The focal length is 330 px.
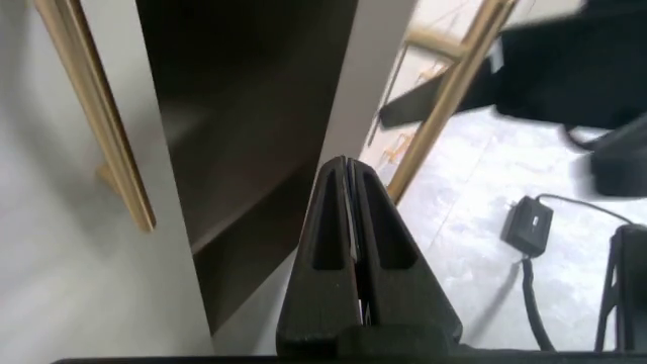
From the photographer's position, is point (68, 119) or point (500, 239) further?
point (500, 239)

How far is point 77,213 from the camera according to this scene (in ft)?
0.57

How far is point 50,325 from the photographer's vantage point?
0.20 metres

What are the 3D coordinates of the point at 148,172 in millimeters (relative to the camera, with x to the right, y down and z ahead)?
(-117, -9, 218)

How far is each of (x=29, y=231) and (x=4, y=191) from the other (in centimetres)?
2.8

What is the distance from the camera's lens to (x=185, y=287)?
13.69 inches

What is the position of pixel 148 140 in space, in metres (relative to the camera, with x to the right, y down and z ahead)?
(-0.108, -0.028, 0.202)

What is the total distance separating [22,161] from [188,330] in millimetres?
351

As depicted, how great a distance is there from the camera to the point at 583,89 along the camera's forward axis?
6.13 inches

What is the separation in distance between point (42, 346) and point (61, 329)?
0.01m

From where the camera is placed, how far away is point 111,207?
19.4 cm

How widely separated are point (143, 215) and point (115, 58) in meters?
0.09

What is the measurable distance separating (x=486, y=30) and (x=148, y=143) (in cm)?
19.3

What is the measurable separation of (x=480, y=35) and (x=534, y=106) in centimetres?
6.0

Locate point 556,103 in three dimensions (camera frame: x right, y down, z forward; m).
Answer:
(0.118, -0.042, 0.165)

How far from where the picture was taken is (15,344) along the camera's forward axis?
189mm

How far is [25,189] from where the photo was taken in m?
0.14

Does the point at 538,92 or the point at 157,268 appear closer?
the point at 538,92

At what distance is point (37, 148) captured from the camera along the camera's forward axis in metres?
0.14

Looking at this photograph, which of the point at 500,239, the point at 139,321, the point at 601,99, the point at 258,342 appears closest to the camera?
the point at 601,99

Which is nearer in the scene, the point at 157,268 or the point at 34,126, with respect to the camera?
the point at 34,126

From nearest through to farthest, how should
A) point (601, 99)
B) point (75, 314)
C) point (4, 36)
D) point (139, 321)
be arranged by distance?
1. point (4, 36)
2. point (601, 99)
3. point (75, 314)
4. point (139, 321)

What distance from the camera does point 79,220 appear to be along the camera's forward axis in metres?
0.18
